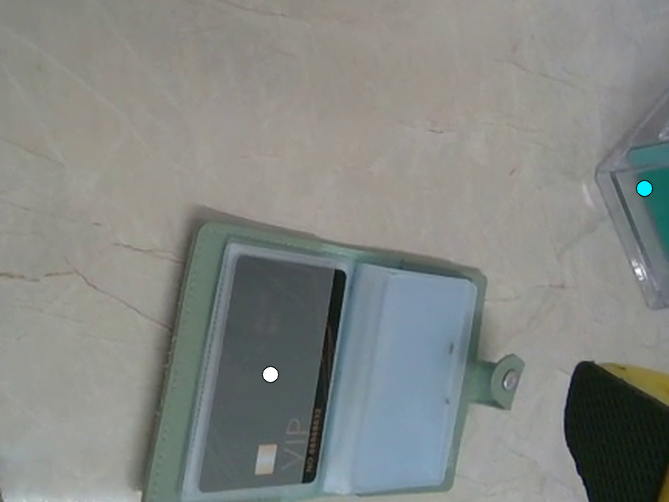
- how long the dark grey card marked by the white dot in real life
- End to end, the dark grey card marked by the white dot spans about 8.5 cm.
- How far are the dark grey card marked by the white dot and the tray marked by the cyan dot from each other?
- Measured point to point, the dark grey card marked by the white dot and the tray marked by the cyan dot are 26.4 cm apart.
